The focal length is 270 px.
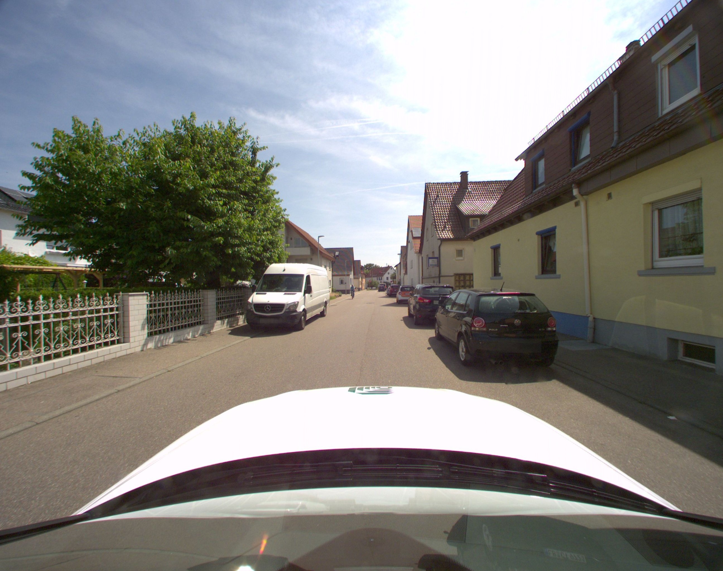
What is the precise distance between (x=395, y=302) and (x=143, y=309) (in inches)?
802

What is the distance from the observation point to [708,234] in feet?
13.5

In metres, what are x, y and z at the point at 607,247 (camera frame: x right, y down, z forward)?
(5.30, -0.79, 5.96)

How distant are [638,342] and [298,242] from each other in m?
38.9

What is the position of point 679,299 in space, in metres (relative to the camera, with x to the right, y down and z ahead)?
(5.27, 0.27, 4.56)

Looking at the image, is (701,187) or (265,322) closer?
(701,187)

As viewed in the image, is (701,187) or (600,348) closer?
(701,187)

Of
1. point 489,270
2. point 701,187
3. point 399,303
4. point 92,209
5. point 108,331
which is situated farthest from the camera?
point 399,303

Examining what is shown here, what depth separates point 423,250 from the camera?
29661mm

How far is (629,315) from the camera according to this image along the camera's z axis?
215 inches

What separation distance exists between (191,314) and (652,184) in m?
12.4

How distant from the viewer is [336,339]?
7927mm

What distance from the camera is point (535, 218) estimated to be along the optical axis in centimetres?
865

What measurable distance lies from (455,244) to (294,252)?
19.5 meters

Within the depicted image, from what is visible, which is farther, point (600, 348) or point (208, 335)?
point (208, 335)

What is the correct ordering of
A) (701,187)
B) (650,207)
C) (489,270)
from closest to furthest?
(701,187)
(650,207)
(489,270)

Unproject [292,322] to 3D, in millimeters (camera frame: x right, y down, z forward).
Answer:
(-2546, 1335, 9331)

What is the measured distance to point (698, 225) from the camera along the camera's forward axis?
4238 mm

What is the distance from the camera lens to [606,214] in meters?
5.95

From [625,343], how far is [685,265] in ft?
5.97

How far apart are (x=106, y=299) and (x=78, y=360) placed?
133 cm

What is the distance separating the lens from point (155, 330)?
7133 mm

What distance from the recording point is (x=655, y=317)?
16.3ft
